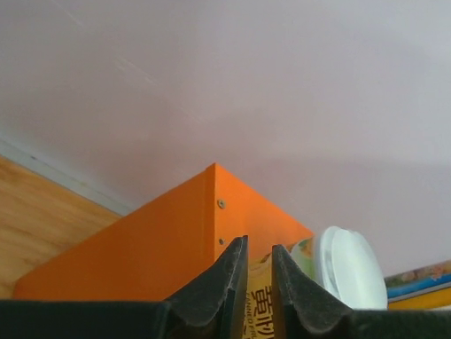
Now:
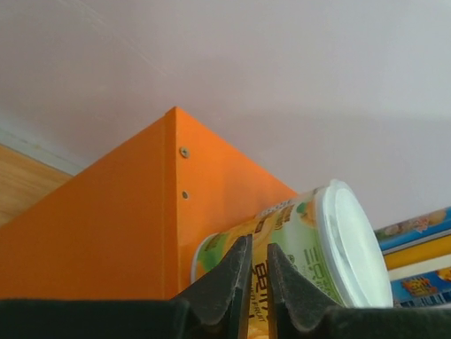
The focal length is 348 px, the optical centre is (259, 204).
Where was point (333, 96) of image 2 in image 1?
[356, 144]
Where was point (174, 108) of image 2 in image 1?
[213, 164]
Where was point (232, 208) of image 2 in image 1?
[261, 253]
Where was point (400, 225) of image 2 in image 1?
[415, 272]
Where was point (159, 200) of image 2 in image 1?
[199, 245]
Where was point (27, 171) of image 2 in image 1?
[75, 207]
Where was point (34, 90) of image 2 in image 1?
[87, 137]
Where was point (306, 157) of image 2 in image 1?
[329, 199]
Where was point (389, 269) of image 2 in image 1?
hidden
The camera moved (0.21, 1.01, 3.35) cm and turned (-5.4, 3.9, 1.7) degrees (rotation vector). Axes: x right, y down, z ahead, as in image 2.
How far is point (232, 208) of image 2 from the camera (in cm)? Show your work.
In image 1: (261, 253)
Lens distortion: small
With the camera's turn undone = (261, 253) rotated by (5.4, -3.9, -1.7) degrees = (238, 220)
Parallax in y = 220 - 208 = 12 px
Pixels from centre = 220 - 204 = 16 px
Depth = (focal length * move down - pixels from centre * move ahead) / parallax = (348 * 1.01 - 16 * 3.35) / 12 = (351.48 - 53.6) / 12 = 297.88 / 12 = 24.8 cm
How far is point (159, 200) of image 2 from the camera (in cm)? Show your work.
In image 1: (199, 245)
Lens distortion: small
With the camera's turn undone = (199, 245) rotated by (5.4, -3.9, -1.7) degrees = (176, 214)
Parallax in x = 176 - 159 = 17 px
Pixels from centre = 176 - 259 = -83 px
Depth = (focal length * move right - pixels from centre * move ahead) / parallax = (348 * 0.21 - (-83) * 3.35) / 17 = (73.08 - (-278.05)) / 17 = 351.13 / 17 = 20.7 cm
